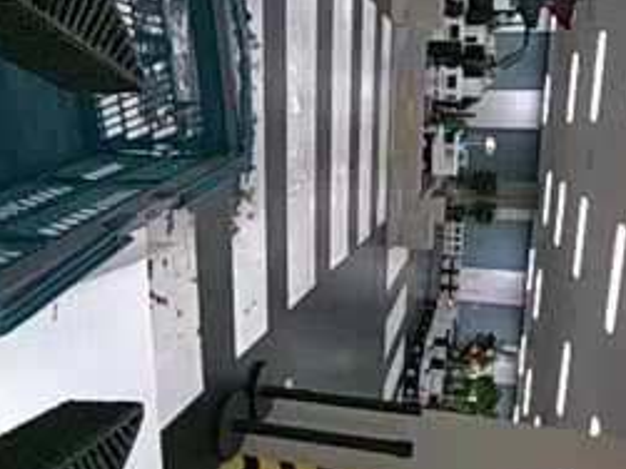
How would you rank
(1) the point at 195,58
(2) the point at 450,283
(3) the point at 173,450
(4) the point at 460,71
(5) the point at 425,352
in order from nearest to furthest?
(1) the point at 195,58 → (3) the point at 173,450 → (4) the point at 460,71 → (5) the point at 425,352 → (2) the point at 450,283

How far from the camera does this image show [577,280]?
7981mm

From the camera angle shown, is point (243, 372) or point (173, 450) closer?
point (173, 450)

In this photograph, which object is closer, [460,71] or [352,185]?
[352,185]

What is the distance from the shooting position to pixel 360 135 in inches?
193.60

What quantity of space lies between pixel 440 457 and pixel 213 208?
1.660 metres

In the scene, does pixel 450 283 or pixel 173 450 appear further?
pixel 450 283

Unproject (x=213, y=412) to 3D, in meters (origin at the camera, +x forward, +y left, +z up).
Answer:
(2.460, 0.447, -0.810)

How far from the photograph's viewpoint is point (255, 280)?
111.95 inches

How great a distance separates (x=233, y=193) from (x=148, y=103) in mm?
2055

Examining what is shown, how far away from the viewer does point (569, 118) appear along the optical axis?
9856 mm

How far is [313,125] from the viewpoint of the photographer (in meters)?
3.581

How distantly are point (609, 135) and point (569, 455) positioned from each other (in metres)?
5.318

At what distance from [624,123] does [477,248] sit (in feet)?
27.074

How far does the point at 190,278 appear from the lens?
2.198 meters

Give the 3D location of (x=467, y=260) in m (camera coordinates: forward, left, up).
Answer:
(14.193, -4.138, -0.705)

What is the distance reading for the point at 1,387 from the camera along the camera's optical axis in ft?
1.447

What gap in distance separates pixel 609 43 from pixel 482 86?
100.70 inches

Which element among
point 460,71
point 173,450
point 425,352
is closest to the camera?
point 173,450

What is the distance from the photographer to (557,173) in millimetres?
10679

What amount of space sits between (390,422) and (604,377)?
4.166 meters

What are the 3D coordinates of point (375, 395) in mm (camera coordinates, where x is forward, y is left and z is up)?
(6588, -777, -1988)

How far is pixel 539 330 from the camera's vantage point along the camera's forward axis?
11.055m
